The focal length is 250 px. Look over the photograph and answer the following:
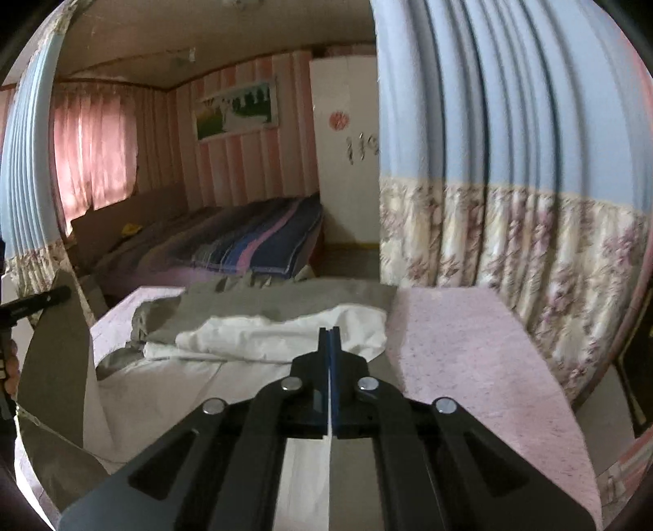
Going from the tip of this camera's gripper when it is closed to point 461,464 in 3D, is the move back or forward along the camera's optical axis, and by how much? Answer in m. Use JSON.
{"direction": "back", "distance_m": 0.084}

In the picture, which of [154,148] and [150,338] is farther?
[154,148]

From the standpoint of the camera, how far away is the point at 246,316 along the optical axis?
39.1 centimetres

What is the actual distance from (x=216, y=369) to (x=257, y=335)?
0.088 metres

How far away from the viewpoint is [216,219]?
7.847ft

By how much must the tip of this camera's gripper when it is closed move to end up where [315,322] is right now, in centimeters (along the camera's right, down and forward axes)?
(-1.9, 4.5, 23.8)

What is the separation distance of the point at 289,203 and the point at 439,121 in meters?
2.493

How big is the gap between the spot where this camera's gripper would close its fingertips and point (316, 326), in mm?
237

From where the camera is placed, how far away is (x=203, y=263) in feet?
4.656

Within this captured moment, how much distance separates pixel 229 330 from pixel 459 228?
47.3cm

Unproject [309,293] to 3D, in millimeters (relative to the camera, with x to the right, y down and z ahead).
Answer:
(-33, 45, 447)

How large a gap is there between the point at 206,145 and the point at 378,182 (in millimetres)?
2445

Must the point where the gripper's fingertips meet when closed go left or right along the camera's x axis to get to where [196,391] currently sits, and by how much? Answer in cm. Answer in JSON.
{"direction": "left", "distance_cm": 18.6}

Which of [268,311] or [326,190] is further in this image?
[326,190]

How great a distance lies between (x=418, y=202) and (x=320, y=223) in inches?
72.00

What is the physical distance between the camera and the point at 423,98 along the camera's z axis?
0.363 m

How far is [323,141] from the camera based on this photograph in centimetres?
234.1

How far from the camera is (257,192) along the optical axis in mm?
3212

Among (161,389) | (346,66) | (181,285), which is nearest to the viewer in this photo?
(161,389)

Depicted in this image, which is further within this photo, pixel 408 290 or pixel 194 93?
pixel 194 93

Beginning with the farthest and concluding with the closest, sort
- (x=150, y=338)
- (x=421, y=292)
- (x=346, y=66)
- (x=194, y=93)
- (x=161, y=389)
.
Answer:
(x=194, y=93) → (x=346, y=66) → (x=421, y=292) → (x=150, y=338) → (x=161, y=389)

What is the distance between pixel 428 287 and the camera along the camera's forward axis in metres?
0.518

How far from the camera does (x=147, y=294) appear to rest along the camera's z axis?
607 mm

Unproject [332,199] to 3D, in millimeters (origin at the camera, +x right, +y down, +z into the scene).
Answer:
(55, -727, 2580)

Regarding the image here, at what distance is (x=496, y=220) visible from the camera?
449 mm

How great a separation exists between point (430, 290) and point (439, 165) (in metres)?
0.263

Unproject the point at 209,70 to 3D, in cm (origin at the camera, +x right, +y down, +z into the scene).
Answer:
(-161.8, -271.4, 234.7)
